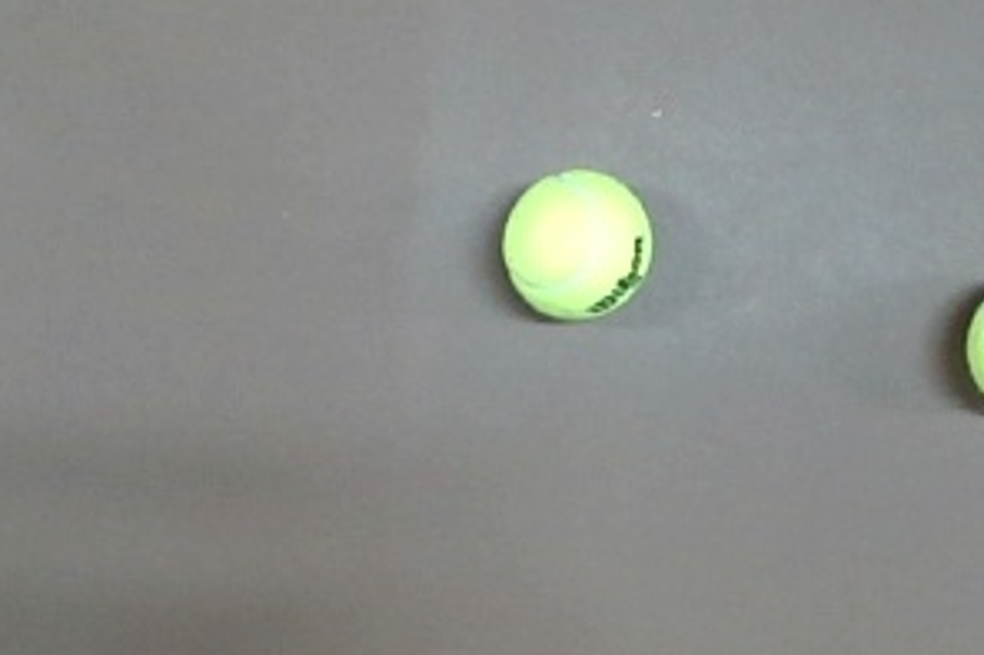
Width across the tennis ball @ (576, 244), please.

2.6 inches.

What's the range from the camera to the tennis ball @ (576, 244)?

22.4 inches.

